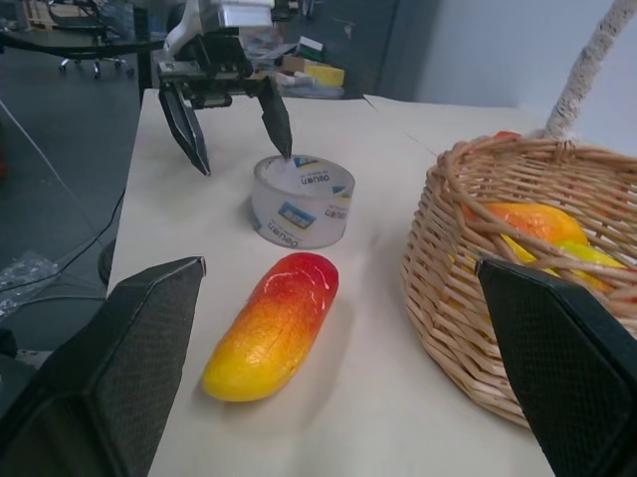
Question: How far does the camera sit from point (448, 349), in cm? Number only.
Answer: 22.9

Question: What is the depth value of point (184, 48), in cm? Number only.
Answer: 30.9

Question: From the camera, how far is point (146, 320), in cm? Number only.
Answer: 6.8

